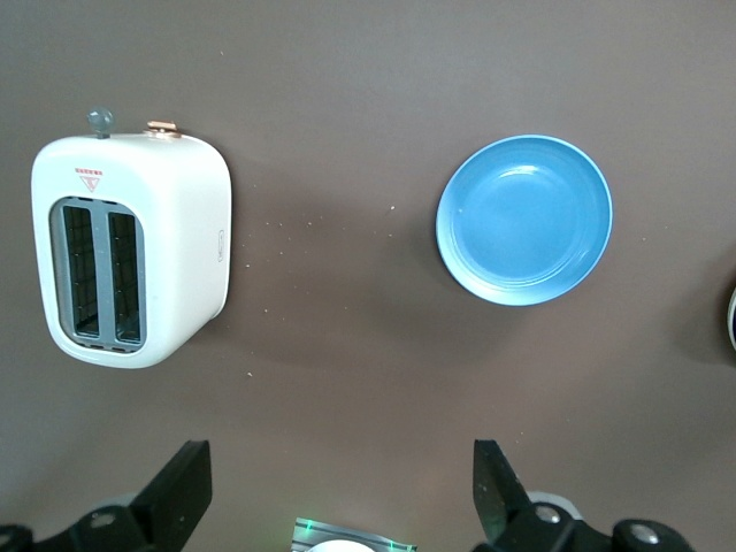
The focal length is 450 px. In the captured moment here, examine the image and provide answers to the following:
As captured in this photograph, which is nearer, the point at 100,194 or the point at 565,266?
the point at 100,194

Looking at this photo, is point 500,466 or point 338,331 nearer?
point 500,466

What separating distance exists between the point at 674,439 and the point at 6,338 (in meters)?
0.955

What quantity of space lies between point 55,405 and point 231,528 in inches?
13.07

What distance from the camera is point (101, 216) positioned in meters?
0.400

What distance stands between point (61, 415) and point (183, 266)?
43.1 cm

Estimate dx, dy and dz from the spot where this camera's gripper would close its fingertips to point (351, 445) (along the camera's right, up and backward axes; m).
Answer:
(-0.020, -0.179, -0.486)

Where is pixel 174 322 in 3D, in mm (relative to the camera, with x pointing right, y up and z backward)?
(-196, -41, -439)

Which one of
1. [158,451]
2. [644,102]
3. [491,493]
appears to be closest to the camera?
[491,493]

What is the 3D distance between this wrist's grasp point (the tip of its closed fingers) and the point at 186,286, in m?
0.341

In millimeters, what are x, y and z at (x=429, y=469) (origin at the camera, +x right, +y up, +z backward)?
(85, -278, -654)

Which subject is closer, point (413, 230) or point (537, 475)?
point (413, 230)

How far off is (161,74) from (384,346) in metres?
0.427

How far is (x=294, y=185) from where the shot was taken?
54.0 cm

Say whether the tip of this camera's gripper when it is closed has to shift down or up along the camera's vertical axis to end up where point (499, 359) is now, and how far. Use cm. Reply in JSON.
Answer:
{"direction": "down", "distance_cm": 4.2}

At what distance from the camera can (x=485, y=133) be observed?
507 mm

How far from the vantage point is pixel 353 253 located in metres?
0.561

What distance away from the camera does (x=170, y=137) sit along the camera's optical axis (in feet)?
1.568

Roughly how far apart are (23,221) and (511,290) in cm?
63.4

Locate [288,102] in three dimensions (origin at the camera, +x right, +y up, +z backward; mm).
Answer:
(-96, 205, -511)

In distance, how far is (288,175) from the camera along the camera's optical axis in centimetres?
53.6

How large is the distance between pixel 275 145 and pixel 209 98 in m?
0.091

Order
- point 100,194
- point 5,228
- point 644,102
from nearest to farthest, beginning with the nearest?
point 100,194, point 644,102, point 5,228

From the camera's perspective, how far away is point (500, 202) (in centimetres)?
52.5

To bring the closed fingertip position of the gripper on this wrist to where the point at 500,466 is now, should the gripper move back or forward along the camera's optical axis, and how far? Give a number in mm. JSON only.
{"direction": "back", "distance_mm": 36}

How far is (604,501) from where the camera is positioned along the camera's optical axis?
2.137 feet

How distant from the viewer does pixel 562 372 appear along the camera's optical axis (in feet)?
1.943
